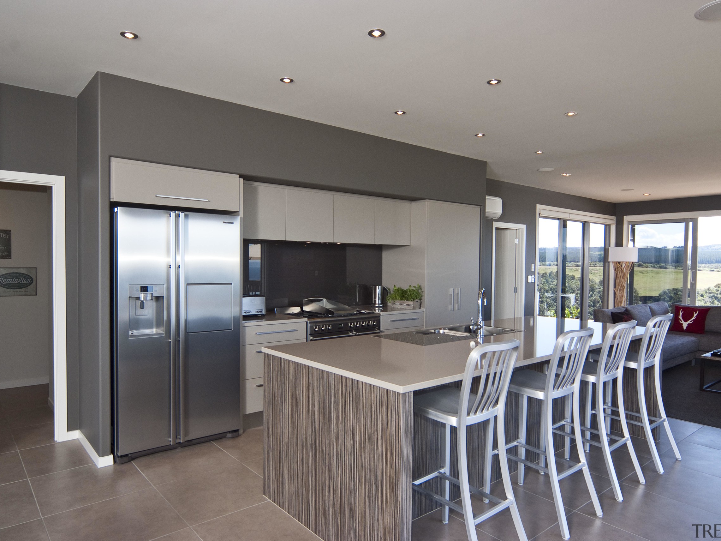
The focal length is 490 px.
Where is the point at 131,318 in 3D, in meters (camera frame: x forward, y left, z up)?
(3.21, 1.51, -0.32)

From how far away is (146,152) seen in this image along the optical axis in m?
3.23

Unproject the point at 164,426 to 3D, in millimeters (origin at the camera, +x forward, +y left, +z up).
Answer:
(3356, 1354, -1074)

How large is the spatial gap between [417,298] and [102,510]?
3.30 metres

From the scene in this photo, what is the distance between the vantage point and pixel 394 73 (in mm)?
3136

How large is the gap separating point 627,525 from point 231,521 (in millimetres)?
2013

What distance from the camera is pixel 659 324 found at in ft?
10.9

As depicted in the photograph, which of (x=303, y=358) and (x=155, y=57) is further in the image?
(x=155, y=57)

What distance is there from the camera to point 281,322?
396 cm

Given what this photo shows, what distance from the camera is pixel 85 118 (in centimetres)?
334

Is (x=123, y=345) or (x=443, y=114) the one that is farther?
(x=443, y=114)

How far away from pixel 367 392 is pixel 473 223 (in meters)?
3.89

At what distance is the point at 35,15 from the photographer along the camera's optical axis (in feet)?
7.95

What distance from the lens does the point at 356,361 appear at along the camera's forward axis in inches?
93.7

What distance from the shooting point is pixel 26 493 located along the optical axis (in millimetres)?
2768

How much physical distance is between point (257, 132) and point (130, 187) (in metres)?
1.07

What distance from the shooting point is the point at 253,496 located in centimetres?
278

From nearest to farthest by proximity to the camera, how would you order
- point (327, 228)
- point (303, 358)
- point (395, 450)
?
point (395, 450) < point (303, 358) < point (327, 228)

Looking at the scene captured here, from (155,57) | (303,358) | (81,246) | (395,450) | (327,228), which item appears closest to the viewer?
(395,450)

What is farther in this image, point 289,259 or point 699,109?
point 289,259

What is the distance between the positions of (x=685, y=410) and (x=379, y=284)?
314cm

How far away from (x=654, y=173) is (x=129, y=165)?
6.13 m

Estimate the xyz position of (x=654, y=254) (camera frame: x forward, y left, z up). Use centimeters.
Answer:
(888, -531, 29)
